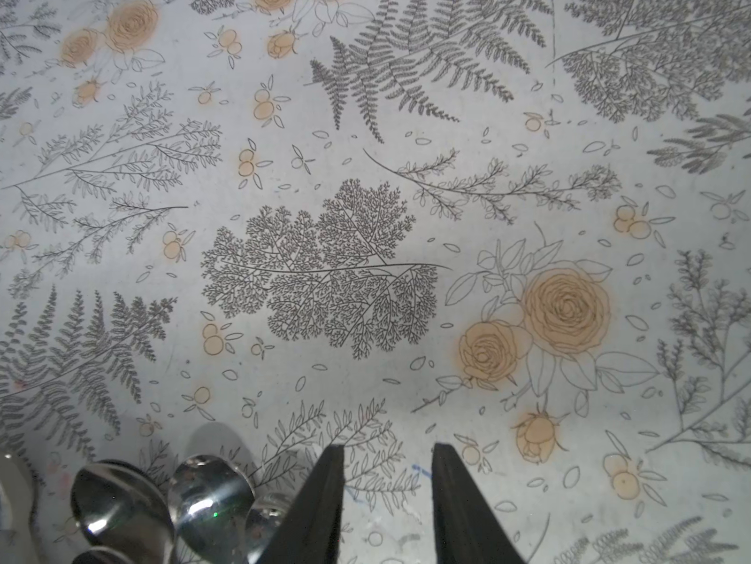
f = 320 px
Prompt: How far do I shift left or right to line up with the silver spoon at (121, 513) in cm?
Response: 12.2 left

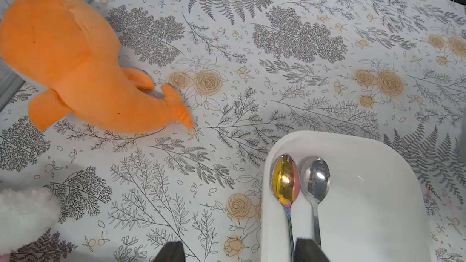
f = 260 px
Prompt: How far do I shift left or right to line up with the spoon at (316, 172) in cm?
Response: 9.4 right

